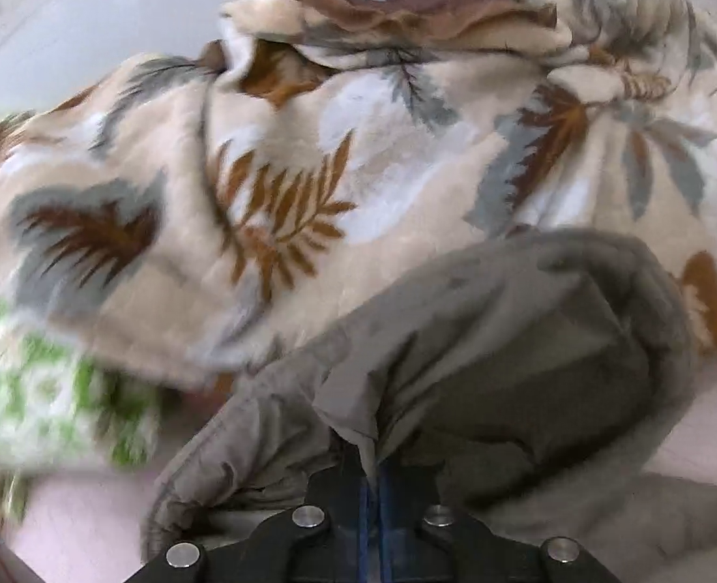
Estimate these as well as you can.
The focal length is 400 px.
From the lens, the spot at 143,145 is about eleven inches away.
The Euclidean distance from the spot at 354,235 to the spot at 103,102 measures eleven inches.
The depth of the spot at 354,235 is eleven inches.
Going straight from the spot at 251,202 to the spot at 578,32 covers thirteen inches.
